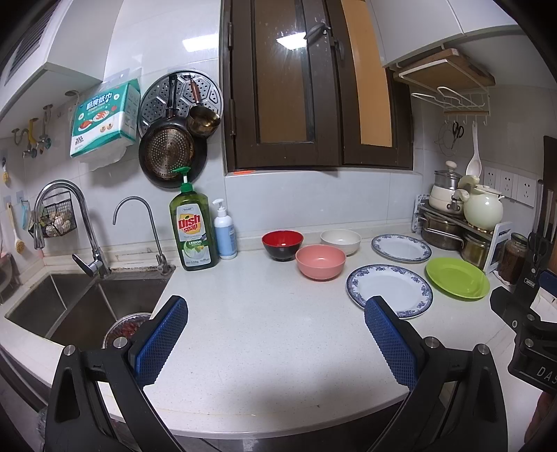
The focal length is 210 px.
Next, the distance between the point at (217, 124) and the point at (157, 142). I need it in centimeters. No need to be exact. ~18 cm
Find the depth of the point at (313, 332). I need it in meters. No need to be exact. ~0.36 m
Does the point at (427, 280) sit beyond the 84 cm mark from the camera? No
